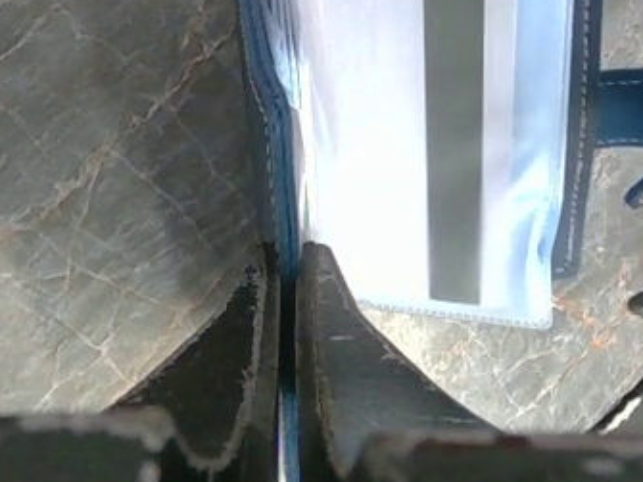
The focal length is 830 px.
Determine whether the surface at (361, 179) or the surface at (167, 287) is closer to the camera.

The surface at (361, 179)

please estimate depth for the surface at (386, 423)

77 millimetres

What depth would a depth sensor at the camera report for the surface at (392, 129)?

170 millimetres

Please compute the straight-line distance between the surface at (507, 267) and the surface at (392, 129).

41 millimetres

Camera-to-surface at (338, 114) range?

169 millimetres

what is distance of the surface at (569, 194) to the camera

174 millimetres

